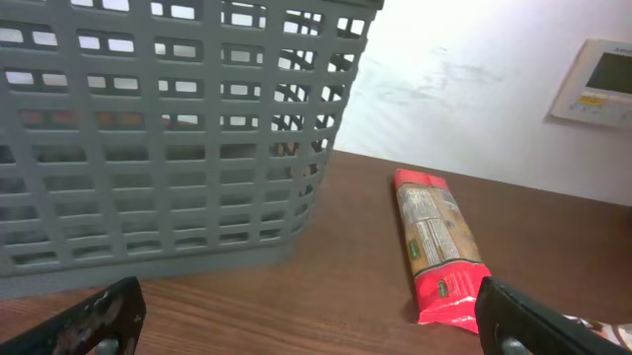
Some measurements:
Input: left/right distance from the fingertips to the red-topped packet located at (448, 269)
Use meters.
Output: 0.134 m right
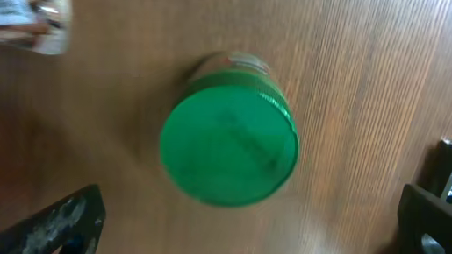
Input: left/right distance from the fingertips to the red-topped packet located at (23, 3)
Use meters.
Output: 0.122 m left
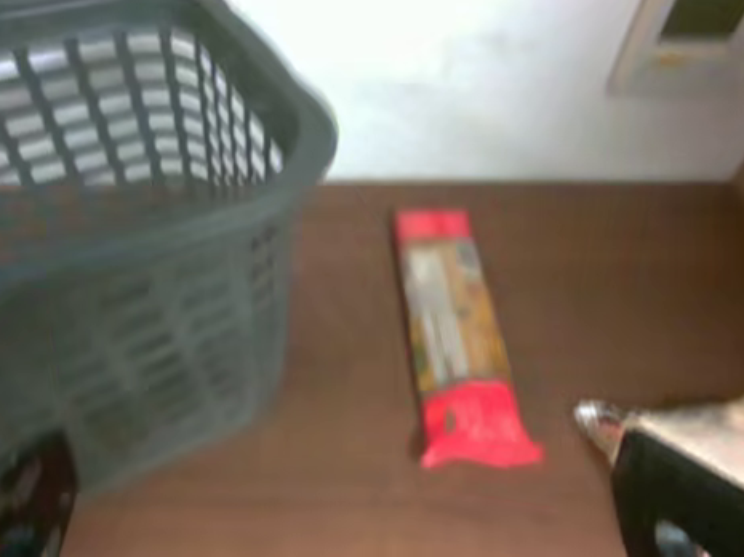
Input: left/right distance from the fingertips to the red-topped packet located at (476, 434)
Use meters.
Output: 0.100 m right
